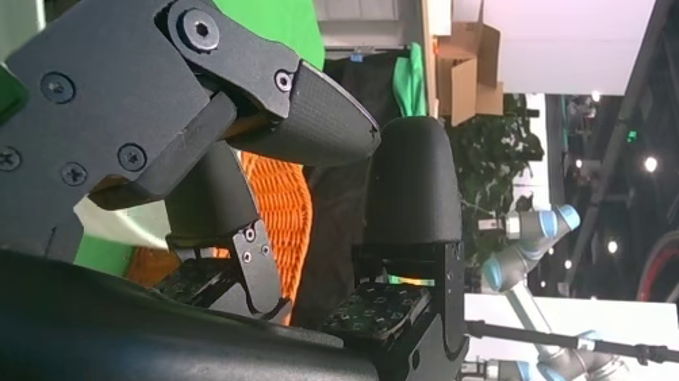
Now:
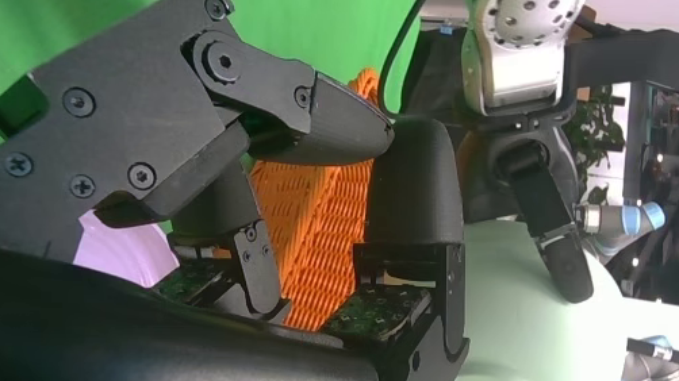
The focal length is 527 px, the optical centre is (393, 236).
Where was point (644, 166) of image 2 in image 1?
[566, 173]
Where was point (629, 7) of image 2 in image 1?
[531, 28]
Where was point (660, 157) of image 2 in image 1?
[579, 163]
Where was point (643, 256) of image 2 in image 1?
[574, 257]
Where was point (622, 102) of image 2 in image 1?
[537, 114]
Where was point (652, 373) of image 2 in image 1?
[588, 367]
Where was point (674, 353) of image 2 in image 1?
[597, 343]
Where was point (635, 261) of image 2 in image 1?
[567, 263]
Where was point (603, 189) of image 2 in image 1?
[529, 198]
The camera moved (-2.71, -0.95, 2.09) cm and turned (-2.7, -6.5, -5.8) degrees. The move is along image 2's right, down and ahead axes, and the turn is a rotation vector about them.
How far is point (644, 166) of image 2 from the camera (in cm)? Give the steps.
Same point in image 1: (566, 173)
Lens distortion: small
Without the rotation = (566, 173) rotated by (2.7, 6.5, 5.8) degrees = (644, 166)
Shift in x = 644 - 644 = 0 px, too small to triangulate
Depth by eye: about 540.9 cm
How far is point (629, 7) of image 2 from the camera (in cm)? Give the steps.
Same point in image 1: (531, 28)
Lens distortion: small
Without the rotation = (531, 28) rotated by (2.7, 6.5, 5.8) degrees = (624, 9)
Shift in x = 624 - 629 = -5 px, too small to triangulate
Depth by eye: about 264.4 cm
